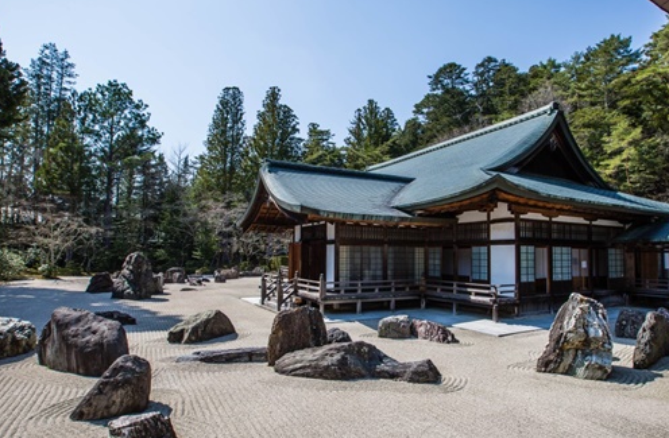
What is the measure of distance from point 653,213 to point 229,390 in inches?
565

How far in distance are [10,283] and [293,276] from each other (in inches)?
648

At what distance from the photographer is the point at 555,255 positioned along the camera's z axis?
12637 millimetres

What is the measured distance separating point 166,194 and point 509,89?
3337cm

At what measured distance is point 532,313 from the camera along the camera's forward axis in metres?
11.5

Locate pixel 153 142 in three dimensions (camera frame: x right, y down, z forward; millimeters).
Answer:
(-14268, -6061, 33041)

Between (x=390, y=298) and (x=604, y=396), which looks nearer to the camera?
(x=604, y=396)

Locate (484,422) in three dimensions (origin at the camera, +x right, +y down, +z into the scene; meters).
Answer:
(1.70, 2.30, 4.40)

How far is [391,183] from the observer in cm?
1685

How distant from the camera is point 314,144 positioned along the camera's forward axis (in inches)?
1743

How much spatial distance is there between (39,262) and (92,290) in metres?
13.2

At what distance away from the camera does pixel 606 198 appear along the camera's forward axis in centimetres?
1280

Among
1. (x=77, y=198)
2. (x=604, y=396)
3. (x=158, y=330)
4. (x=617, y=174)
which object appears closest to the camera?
(x=604, y=396)

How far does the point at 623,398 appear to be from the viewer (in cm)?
508

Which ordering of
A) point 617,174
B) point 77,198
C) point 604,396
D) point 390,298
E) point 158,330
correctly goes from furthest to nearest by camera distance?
point 77,198 > point 617,174 > point 390,298 > point 158,330 > point 604,396

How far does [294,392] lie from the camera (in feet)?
18.0

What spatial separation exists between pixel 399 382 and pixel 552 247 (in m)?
8.99

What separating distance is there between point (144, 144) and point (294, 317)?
3037 cm

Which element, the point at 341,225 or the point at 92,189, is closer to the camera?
the point at 341,225

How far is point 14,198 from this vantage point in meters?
29.6

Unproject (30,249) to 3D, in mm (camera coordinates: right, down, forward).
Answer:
(-20077, 2090, 27901)

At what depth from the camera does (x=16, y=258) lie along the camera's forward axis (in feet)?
79.1

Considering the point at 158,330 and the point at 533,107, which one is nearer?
the point at 158,330
